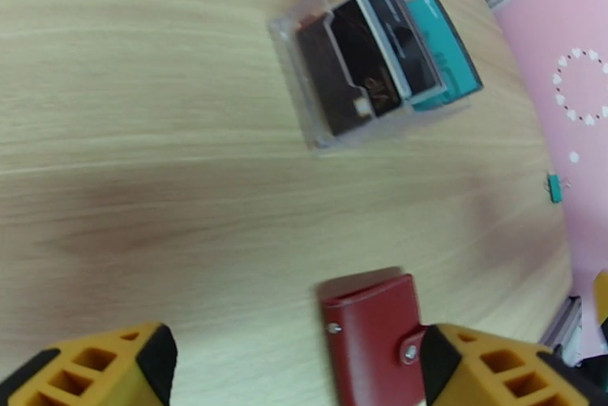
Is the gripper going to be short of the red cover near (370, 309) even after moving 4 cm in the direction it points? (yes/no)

Yes

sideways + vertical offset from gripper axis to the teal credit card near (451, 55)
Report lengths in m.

In the gripper's own frame, pointing the fingers straight at the teal credit card near (451, 55) calls for a shift of 0.115 m to the right and 0.062 m up.

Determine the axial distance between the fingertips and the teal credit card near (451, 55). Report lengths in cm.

The fingertips would draw even with the teal credit card near (451, 55) after a forward move of 17.7 cm.

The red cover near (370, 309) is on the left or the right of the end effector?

The red cover near (370, 309) is positioned to the gripper's right.

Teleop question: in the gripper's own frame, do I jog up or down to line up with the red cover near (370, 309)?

In the tool frame, the vertical direction toward the red cover near (370, 309) is down.

